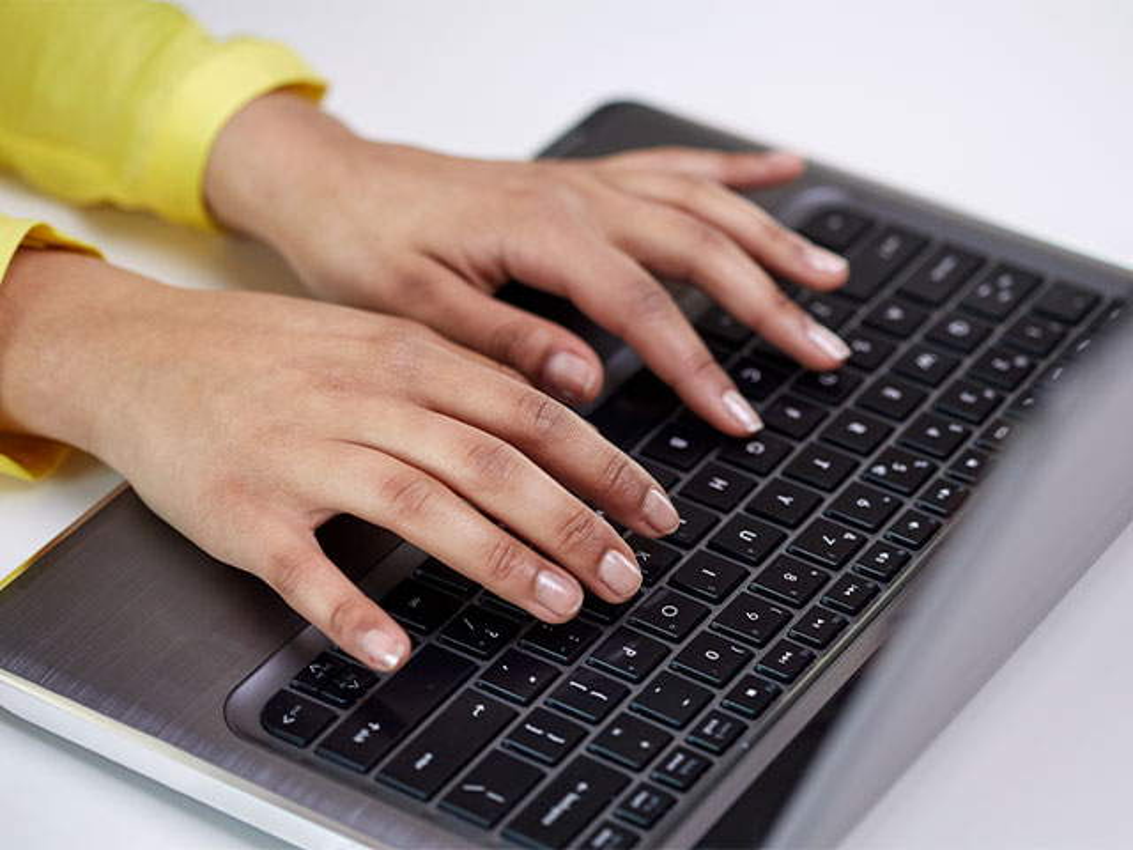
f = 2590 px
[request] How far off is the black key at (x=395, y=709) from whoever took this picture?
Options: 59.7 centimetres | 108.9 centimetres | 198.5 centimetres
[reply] 59.7 centimetres
